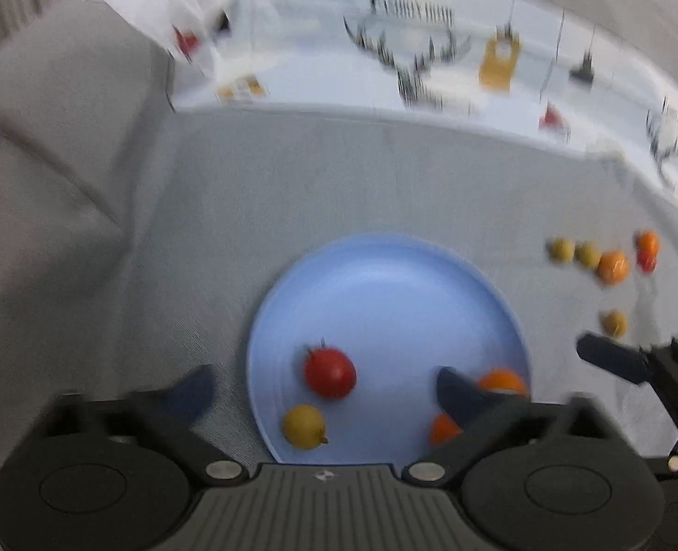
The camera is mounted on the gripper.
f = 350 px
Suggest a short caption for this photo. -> Small tomatoes on and around a plate
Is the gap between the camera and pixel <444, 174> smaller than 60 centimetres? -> yes
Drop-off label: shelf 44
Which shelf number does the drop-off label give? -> Shelf 44
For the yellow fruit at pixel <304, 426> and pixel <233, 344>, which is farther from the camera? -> pixel <233, 344>
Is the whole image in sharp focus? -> No, the picture looks rather soft, and the gripper parts near the bottom are blurry.
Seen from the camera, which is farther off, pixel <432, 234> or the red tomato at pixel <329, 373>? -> pixel <432, 234>
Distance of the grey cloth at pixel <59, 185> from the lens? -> approx. 15.2 centimetres
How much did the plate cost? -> Can't tell from the photo
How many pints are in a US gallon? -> There are 8 pints in a US gallon.
